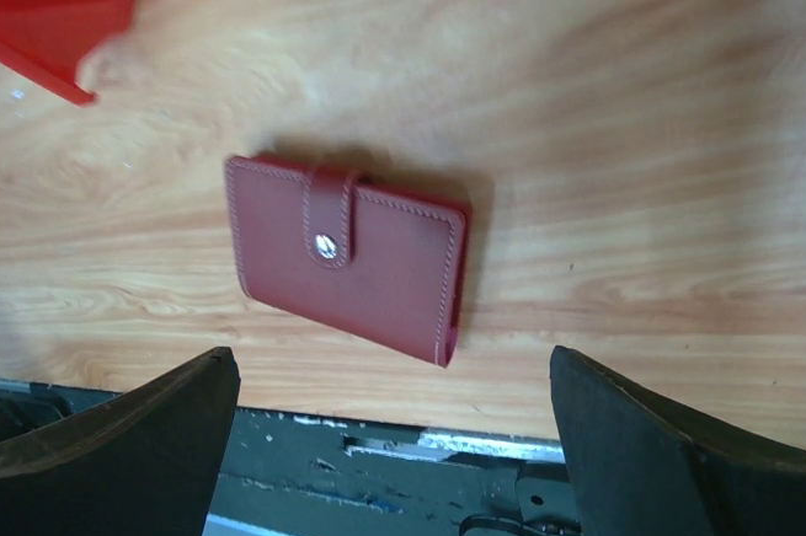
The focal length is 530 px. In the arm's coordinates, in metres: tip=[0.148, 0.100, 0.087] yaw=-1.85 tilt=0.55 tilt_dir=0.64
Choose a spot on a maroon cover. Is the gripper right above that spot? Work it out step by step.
Maroon cover: at (350, 245)
Spot straight below the gripper: (449, 265)
Offset right in the picture ≈ -0.041 m
Offset up in the picture ≈ 0.000 m
Picture right, in the arm's axes = (cos(yaw), sin(yaw)) = (cos(-1.85), sin(-1.85)) = (-0.276, -0.961)
Picture up, in the arm's axes = (-sin(yaw), cos(yaw)) = (0.961, -0.276)
Move = offset right × picture right + offset up × picture up = -0.041 × (-0.276, -0.961) + 0.000 × (0.961, -0.276) = (0.011, 0.039) m
Goal = tip + move = (0.148, 0.100) + (0.011, 0.039) = (0.159, 0.139) m
Distance to move = √(0.011² + 0.039²) = 0.041 m
Lined up (within 0.02 m)? 0.041 ≥ 0.02, so no
